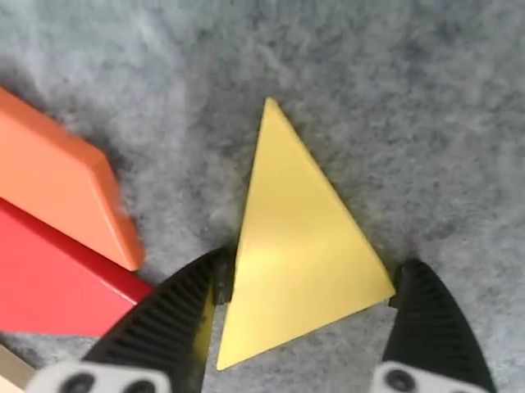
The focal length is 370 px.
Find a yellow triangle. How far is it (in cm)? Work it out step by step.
Pixel: (308, 270)
Edge pixels: (241, 233), (378, 258)
Size in the image = sqrt((378 - 241)^2 + (258 - 233)^2) = 139 px
Actual size ≈ 4.0 cm
Depth = focal length * actual size / size in the image = 370 * 4.0 / 139 = 10.6 cm
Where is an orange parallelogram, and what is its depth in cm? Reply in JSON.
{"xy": [57, 176], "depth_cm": 9.4}
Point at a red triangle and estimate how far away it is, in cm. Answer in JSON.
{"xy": [61, 288], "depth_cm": 11.7}
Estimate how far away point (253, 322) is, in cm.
12.2
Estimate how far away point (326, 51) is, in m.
0.081
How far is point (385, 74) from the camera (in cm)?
8.3
